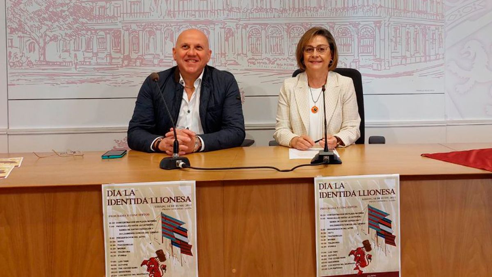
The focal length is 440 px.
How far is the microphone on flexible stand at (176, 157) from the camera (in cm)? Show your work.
Endpoints: (157, 72), (169, 169)
Physical span ≈ 37.8 cm
Apparent span = sqrt((169 - 157)^2 + (169 - 72)^2) = 98 px
Depth = focal length * physical span / apparent span = 440 * 37.8 / 98 = 169.7 cm
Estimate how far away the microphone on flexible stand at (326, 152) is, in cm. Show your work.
Endpoints: (324, 86), (324, 164)
Physical span ≈ 30.4 cm
Apparent span = 164 - 86 = 78 px
Depth = focal length * physical span / apparent span = 440 * 30.4 / 78 = 171.5 cm
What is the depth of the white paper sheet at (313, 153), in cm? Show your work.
Endpoints: (288, 154), (338, 153)
Physical span ≈ 22.6 cm
Apparent span = sqrt((338 - 288)^2 + (154 - 153)^2) = 50 px
Depth = focal length * physical span / apparent span = 440 * 22.6 / 50 = 198.9 cm
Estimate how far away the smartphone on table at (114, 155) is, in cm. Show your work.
Endpoints: (101, 155), (126, 153)
Physical span ≈ 11.2 cm
Apparent span = sqrt((126 - 101)^2 + (155 - 153)^2) = 25 px
Depth = focal length * physical span / apparent span = 440 * 11.2 / 25 = 197.1 cm
